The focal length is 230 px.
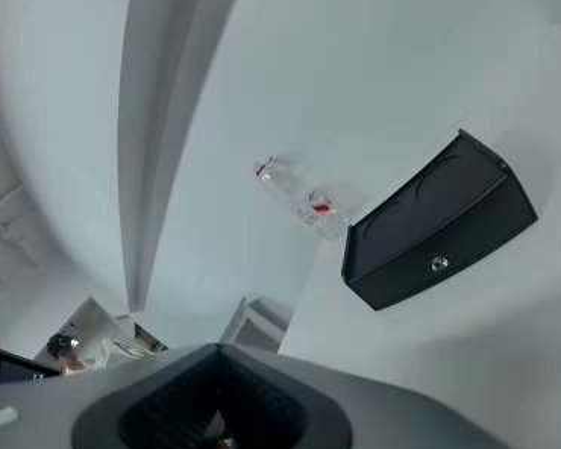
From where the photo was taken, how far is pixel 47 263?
6.617 feet

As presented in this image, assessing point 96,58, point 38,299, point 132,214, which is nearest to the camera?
point 96,58

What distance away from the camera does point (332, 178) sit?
62.3cm

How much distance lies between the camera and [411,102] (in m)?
0.449

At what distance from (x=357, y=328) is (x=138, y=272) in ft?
5.500

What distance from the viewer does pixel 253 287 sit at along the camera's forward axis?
1074 mm

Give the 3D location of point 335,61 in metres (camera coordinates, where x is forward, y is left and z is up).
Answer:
(0.442, -0.131, 0.340)

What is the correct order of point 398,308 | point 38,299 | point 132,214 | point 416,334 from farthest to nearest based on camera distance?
point 38,299 → point 132,214 → point 398,308 → point 416,334

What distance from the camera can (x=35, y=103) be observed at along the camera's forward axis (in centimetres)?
57.1

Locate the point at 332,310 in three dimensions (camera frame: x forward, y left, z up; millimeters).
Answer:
(441, -106, -165)

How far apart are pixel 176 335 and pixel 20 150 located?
92.64 inches

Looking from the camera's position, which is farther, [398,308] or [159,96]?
[159,96]

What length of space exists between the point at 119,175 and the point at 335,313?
79.4cm

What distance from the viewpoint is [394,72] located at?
422 mm

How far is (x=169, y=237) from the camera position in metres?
1.069

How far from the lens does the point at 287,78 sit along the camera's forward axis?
0.492m

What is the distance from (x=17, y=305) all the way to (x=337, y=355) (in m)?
3.693

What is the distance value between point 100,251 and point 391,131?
170.6 cm

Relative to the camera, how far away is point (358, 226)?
0.411m

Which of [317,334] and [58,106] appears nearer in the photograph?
[317,334]

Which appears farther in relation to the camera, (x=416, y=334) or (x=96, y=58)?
(x=96, y=58)

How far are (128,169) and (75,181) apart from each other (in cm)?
44.7

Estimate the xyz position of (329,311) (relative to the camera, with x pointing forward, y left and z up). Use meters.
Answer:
(0.443, -0.101, -0.169)
